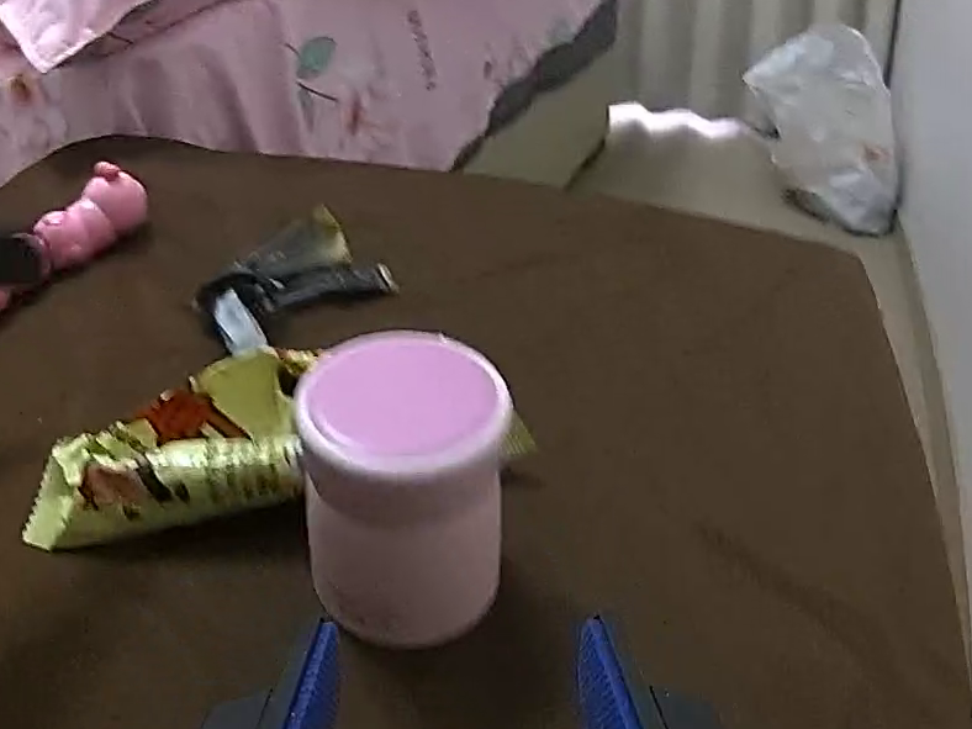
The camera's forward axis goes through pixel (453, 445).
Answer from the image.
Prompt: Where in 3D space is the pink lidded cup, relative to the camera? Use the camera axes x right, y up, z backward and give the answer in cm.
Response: (-1.2, -1.3, -16.7)

